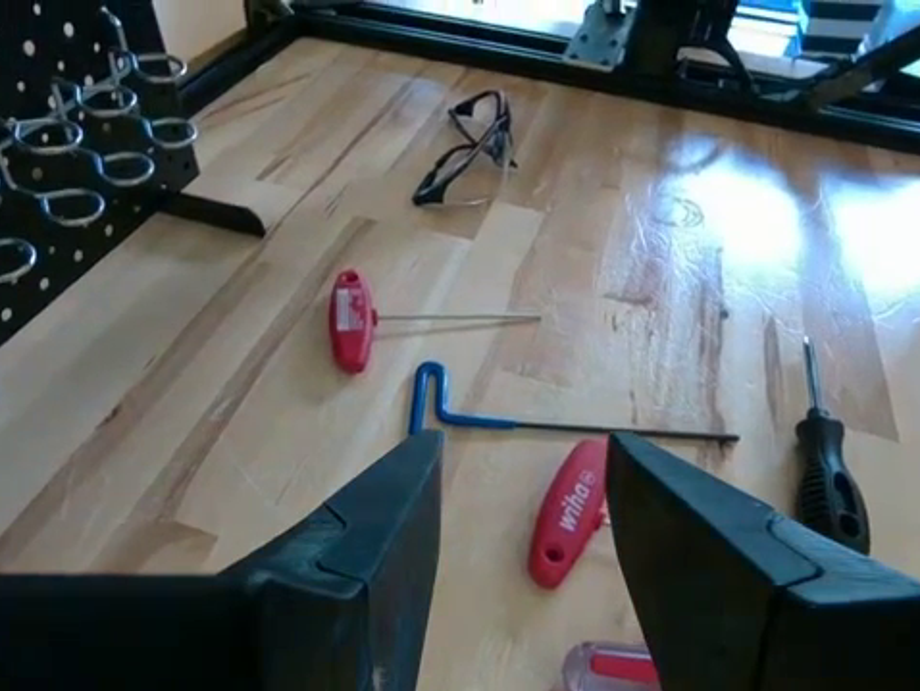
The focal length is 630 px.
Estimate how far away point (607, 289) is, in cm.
40.2
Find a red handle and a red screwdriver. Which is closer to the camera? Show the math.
Red handle: pixel (570, 516), depth ~ 27.1 cm
Red screwdriver: pixel (353, 310), depth ~ 35.3 cm
Comparison: 27.1 < 35.3
Closer to the camera: red handle
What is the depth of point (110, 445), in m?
0.30
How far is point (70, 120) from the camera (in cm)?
29.9
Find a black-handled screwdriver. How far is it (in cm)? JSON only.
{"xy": [830, 507], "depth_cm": 27.2}
